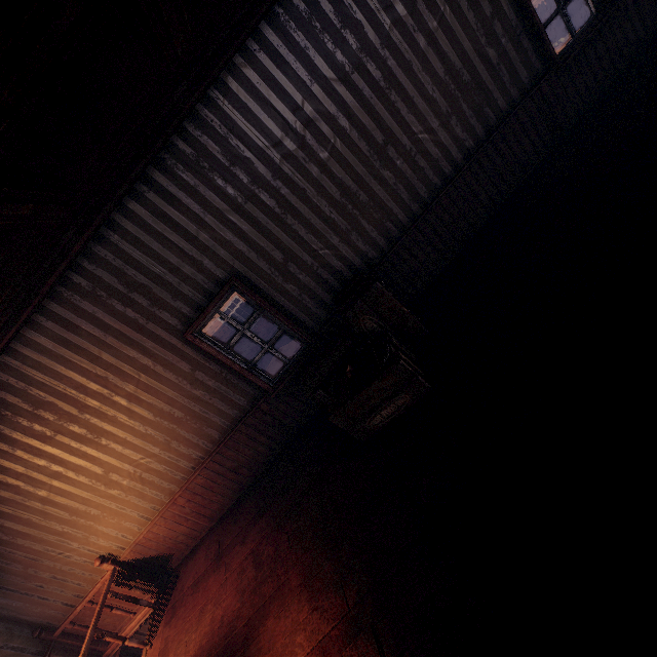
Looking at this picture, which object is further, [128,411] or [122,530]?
[122,530]

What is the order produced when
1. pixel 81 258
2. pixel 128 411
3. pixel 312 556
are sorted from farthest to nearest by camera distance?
pixel 128 411 → pixel 81 258 → pixel 312 556

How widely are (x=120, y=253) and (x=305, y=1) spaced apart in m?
3.51

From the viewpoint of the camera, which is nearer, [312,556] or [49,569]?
[312,556]

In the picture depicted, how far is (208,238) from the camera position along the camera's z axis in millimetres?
4117

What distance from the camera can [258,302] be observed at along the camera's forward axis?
4.44m

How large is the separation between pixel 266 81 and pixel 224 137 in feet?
2.56

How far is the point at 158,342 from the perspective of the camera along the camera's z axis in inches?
172

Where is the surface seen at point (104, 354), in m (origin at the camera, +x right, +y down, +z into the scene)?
(-2.90, 0.34, 4.24)

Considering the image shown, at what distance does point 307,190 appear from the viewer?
422cm

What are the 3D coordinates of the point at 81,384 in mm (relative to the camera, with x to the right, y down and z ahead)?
(-3223, 730, 4289)

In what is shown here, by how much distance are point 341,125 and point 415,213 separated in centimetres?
151

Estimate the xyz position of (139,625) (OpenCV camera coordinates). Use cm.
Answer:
(-327, 512, 566)

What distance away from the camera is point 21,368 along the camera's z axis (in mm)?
4055

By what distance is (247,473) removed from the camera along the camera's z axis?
5.30 meters

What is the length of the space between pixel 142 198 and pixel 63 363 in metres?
2.32

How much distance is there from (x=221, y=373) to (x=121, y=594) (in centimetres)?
368

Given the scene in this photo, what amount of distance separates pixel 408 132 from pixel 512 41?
1.79m

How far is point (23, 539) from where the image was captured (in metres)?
4.76

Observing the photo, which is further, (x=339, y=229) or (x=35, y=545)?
(x=35, y=545)

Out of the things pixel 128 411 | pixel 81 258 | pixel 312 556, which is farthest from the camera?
pixel 128 411

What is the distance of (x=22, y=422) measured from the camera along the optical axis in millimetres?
4254

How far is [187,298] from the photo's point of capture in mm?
4277
